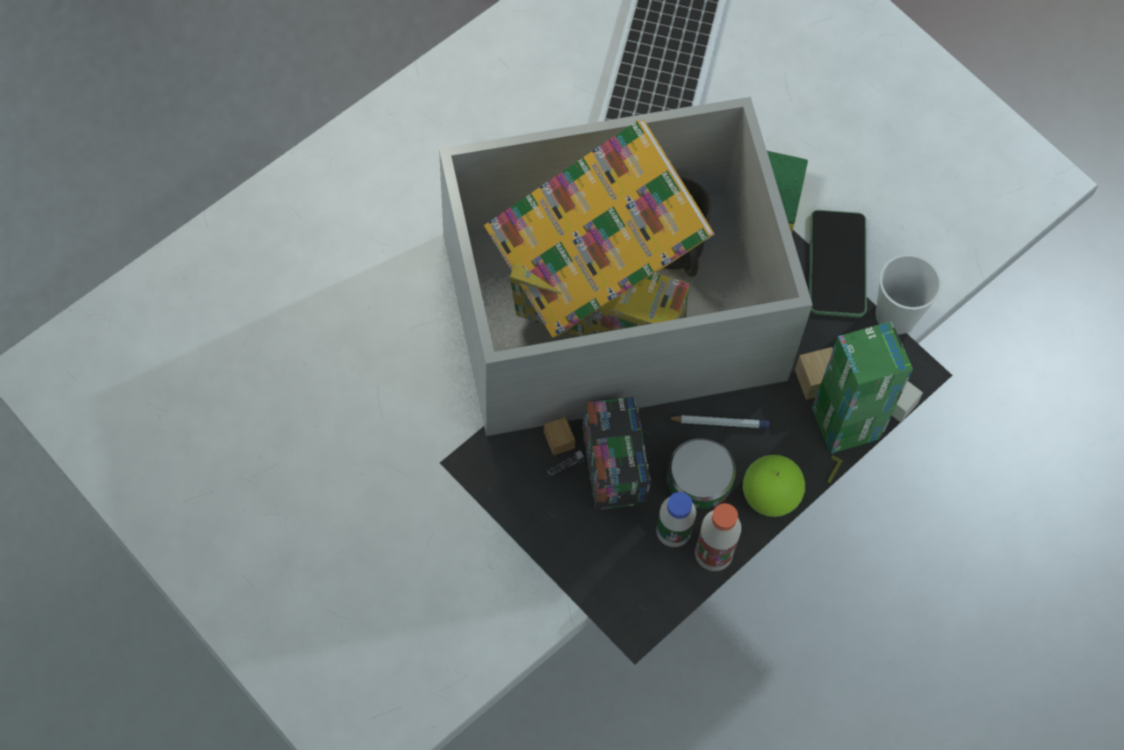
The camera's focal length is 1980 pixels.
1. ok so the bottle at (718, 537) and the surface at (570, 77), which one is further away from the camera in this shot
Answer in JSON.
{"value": "surface at (570, 77)"}
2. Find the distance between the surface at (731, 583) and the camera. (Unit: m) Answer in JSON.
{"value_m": 3.20}
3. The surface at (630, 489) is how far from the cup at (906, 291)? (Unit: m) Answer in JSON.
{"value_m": 0.48}
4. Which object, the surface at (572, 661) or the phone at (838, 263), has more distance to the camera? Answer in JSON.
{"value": "surface at (572, 661)"}
